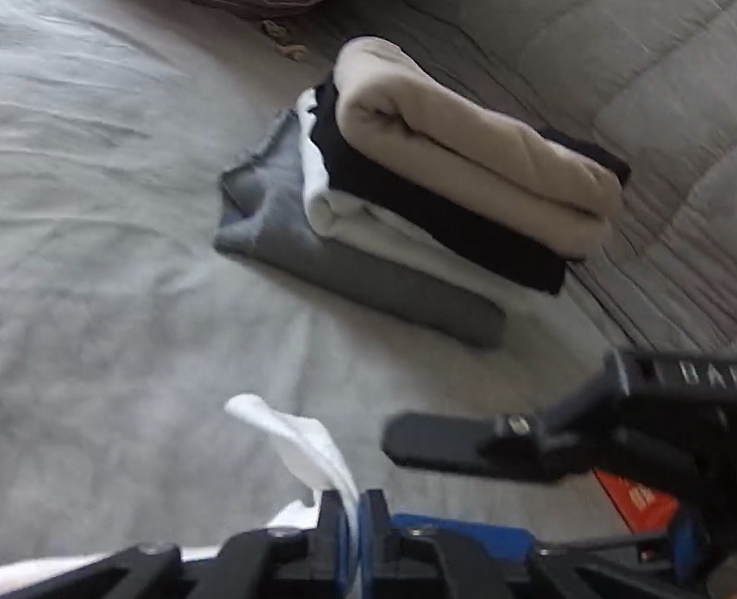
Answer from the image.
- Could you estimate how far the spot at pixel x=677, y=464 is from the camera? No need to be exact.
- 0.15 m
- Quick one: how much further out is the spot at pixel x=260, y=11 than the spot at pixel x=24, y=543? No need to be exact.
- 0.71 m
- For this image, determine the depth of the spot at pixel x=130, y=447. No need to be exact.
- 0.21 m
